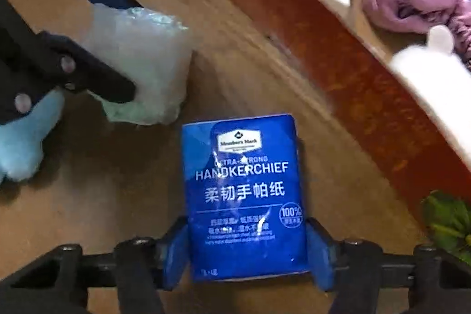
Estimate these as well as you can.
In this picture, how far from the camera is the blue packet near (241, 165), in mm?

Approx. 140 mm.

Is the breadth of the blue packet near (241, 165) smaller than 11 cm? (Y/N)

Y.

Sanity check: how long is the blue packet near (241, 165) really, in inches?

Approx. 2.6 in.

